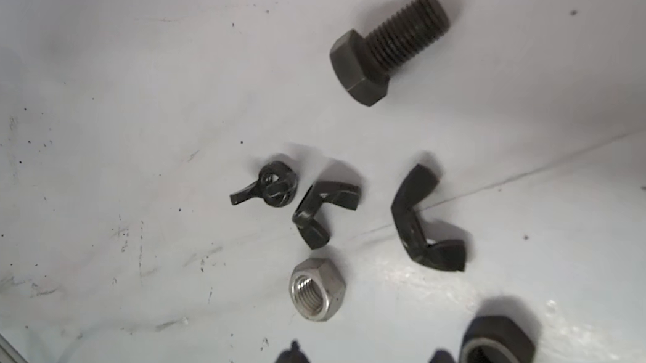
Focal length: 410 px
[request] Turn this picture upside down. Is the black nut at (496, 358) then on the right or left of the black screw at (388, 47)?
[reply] left
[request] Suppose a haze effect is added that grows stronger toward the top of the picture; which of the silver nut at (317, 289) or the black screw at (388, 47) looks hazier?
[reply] the black screw
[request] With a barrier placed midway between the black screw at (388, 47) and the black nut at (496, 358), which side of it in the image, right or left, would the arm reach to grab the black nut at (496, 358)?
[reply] right
